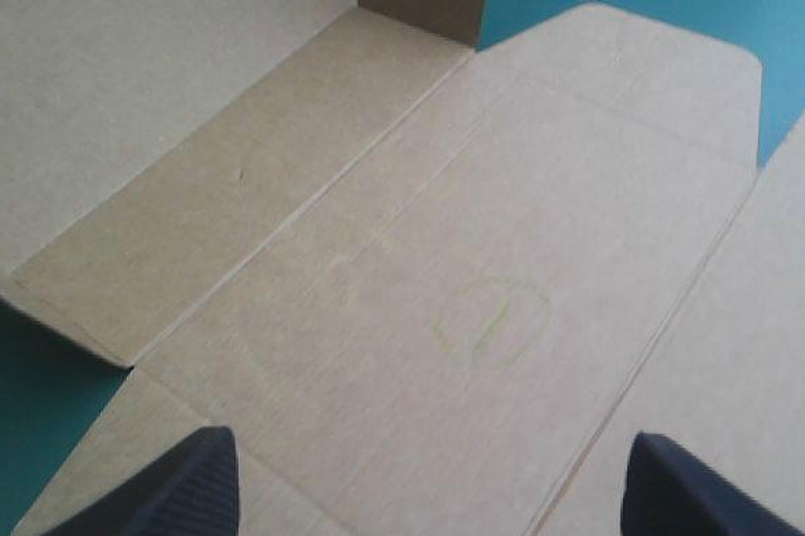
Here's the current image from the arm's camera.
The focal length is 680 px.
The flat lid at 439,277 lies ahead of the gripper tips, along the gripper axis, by 8 inches.
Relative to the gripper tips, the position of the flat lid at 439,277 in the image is higher.
